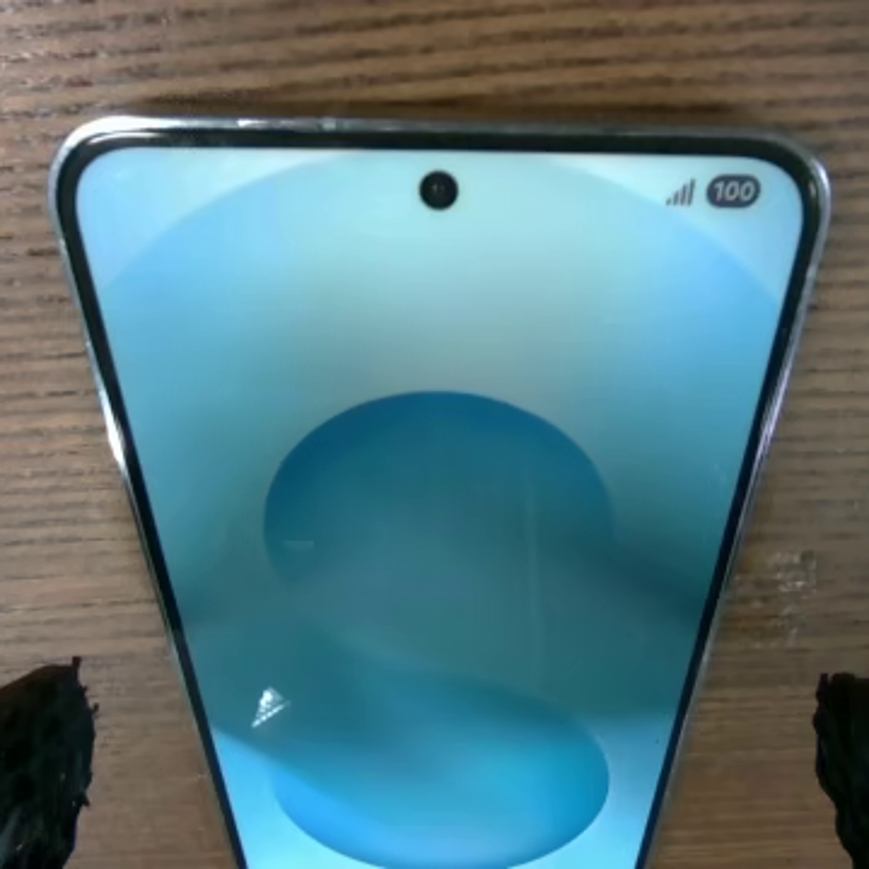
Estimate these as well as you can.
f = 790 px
Operator: In the end effector's frame, where vertically is the phone compared with the gripper's line of pointing? Give it in m. Roughly is fine.
Robot: up 0.05
